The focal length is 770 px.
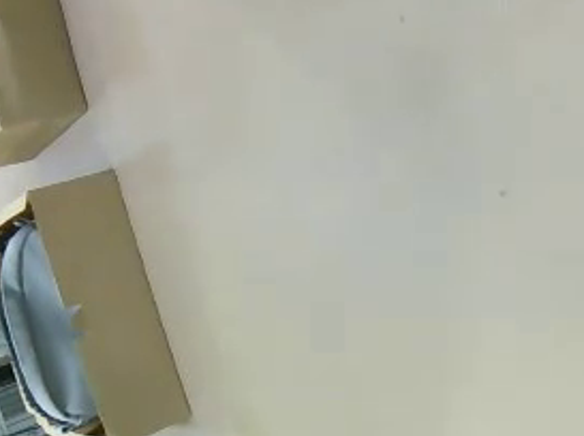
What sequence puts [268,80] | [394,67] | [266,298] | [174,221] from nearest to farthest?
[394,67] < [268,80] < [266,298] < [174,221]

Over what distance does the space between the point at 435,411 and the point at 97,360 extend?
336 mm

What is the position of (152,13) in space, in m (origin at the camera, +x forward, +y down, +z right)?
(0.576, -0.159, -0.107)

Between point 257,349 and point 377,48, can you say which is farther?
point 257,349

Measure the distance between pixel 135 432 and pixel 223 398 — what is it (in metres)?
0.095

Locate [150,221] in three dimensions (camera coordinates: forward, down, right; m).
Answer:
(0.659, 0.001, -0.122)

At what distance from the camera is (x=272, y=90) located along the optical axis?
0.486 meters

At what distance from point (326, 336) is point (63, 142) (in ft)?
1.325

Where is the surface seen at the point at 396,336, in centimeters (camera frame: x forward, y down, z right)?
(44.7, 6.9, 6.2)

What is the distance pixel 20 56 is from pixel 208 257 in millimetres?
270

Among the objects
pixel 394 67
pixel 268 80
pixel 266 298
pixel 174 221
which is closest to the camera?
pixel 394 67

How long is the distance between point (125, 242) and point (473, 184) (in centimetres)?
38.9

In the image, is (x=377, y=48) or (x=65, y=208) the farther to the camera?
(x=65, y=208)

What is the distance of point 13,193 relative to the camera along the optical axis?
94.2 centimetres

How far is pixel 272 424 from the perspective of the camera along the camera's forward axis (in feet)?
1.908

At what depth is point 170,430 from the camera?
0.732m

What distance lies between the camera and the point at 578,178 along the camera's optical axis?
0.328m

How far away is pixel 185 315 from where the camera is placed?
648mm

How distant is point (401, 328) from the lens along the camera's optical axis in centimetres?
44.3

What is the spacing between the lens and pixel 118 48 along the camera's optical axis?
0.631 metres

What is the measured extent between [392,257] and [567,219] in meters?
0.121

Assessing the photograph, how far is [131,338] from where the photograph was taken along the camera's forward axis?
67.2cm

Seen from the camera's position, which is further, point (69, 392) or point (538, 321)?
point (69, 392)
